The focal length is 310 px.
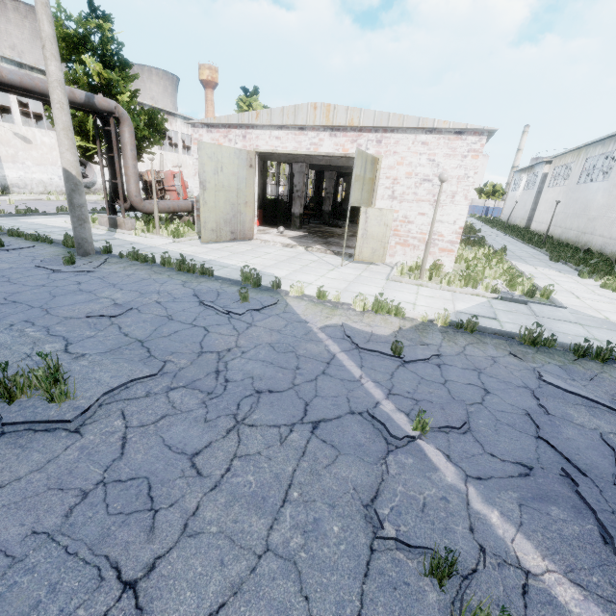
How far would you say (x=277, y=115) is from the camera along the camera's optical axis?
12664mm

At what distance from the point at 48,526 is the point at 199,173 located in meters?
12.2

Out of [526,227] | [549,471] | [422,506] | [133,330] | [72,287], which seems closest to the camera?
[422,506]

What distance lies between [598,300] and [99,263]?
51.4 feet

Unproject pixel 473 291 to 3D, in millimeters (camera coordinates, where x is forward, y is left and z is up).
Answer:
(9469, -5075, 518)

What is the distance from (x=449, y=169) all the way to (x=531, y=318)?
627 cm

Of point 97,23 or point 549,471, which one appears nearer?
point 549,471

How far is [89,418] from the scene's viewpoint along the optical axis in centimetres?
350

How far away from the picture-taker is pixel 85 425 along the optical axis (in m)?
3.39

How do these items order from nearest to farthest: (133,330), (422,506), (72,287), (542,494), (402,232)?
(422,506) < (542,494) < (133,330) < (72,287) < (402,232)

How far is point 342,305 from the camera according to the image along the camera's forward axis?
25.2 feet

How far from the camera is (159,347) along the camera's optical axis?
5.05 metres

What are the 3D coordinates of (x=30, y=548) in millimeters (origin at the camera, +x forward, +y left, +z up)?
(2273, 2050, -1773)

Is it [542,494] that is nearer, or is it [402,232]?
[542,494]

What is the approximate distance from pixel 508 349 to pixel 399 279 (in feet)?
15.0

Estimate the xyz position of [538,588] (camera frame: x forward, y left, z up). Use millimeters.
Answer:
(2295, -1718, -2091)

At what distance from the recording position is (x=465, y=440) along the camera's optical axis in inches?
145

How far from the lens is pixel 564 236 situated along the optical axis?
1050 inches

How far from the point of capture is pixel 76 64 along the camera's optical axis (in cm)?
1403

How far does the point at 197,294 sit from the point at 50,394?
13.7ft

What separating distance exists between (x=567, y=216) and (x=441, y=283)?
84.2ft

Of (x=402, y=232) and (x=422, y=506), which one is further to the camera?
(x=402, y=232)

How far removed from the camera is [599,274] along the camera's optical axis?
12.9 metres
